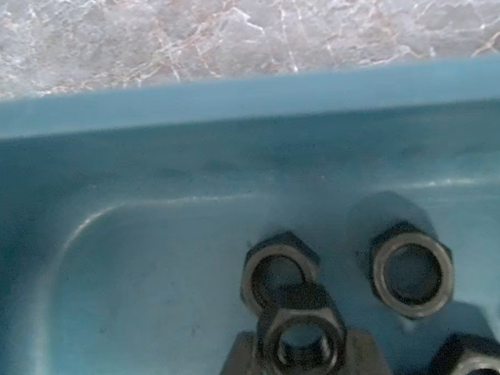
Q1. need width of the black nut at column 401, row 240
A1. ~2.3 centimeters

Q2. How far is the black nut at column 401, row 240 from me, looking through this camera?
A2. ~9.7 centimeters

